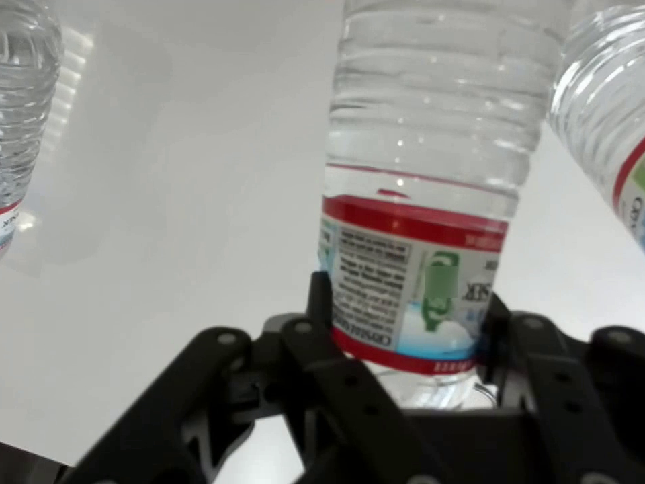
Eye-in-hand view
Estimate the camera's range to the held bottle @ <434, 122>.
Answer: 12.1 cm
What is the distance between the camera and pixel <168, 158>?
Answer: 29.4 cm
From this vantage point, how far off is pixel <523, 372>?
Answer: 10.9 cm
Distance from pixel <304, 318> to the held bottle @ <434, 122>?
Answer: 5.9 cm
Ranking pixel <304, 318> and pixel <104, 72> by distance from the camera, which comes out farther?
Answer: pixel <104, 72>
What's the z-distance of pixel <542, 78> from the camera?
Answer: 12.3 cm
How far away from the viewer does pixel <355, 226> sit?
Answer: 12.9 cm
